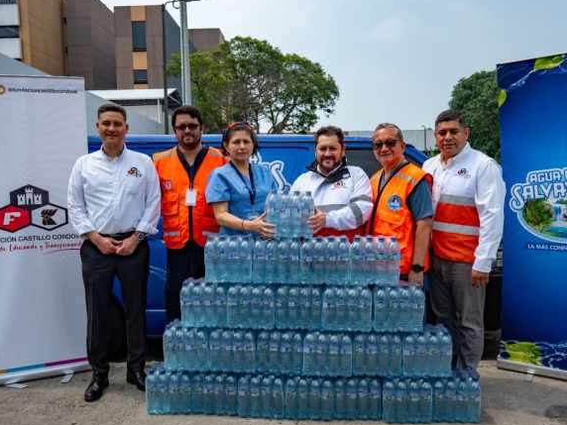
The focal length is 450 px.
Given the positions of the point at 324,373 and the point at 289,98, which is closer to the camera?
the point at 324,373

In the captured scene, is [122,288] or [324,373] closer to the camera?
[324,373]

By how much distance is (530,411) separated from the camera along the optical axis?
319 cm

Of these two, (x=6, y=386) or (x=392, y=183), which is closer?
(x=392, y=183)

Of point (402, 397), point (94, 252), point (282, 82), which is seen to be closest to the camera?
point (402, 397)

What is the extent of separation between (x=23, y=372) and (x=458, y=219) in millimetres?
3761

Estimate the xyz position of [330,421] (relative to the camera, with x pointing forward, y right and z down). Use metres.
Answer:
(3.07, 0.32, 1.41)

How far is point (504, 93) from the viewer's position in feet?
12.7

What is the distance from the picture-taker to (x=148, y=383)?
3237mm

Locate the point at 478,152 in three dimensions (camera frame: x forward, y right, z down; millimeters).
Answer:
(3351, 1483, -460)

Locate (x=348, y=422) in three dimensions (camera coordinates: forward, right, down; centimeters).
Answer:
(304, 44, 141)

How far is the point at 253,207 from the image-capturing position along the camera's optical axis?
11.1 ft

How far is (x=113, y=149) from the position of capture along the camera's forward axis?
3.58m

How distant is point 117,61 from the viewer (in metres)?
46.7

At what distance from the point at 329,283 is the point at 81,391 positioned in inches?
88.1

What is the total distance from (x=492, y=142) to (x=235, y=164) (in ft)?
102

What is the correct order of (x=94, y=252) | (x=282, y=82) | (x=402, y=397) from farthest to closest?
(x=282, y=82) > (x=94, y=252) > (x=402, y=397)

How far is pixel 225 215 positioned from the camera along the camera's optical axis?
3.27m

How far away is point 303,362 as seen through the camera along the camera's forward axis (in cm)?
302

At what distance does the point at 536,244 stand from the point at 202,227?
280cm

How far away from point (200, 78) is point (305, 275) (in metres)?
24.7

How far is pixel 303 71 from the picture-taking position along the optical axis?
2747cm

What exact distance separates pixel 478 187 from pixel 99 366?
318 centimetres
